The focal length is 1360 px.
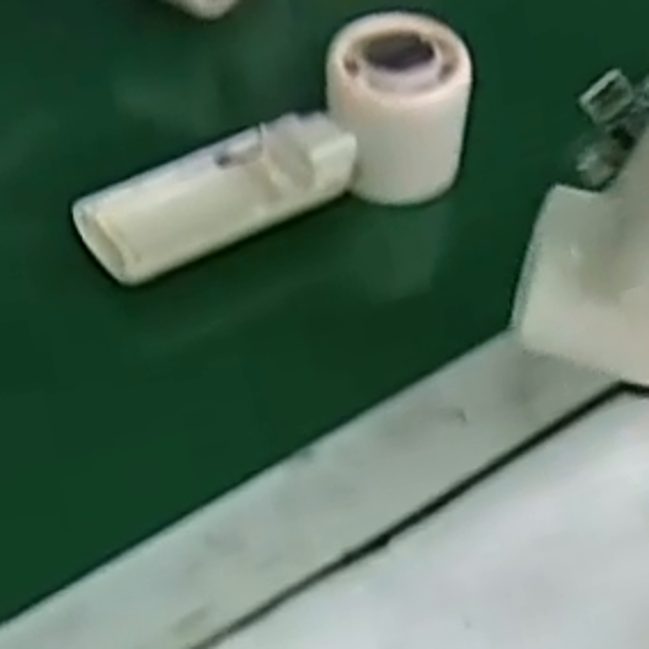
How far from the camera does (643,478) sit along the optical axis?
1.450ft

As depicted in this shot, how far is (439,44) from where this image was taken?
0.547 m

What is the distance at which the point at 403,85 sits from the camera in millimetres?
532

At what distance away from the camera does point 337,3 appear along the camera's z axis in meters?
0.902

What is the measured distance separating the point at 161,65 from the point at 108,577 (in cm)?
33.2

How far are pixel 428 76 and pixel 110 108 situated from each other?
208mm

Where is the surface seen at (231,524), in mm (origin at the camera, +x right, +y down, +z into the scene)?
(-31, 66, 445)

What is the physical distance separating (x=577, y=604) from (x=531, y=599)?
1.4 centimetres

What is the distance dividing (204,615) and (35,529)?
0.219 metres

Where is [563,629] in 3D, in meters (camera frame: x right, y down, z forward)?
(0.071, 0.091, 0.403)

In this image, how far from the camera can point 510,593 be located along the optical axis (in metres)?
0.412

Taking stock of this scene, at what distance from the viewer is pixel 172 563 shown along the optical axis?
43.3 cm

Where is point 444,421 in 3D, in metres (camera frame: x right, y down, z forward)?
(0.042, 0.034, 0.481)

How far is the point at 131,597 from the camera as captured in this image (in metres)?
0.425

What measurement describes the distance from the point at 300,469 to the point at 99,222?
12.7 centimetres

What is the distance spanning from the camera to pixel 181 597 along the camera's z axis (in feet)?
1.395

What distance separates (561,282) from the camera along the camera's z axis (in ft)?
1.379

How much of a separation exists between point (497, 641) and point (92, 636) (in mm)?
124
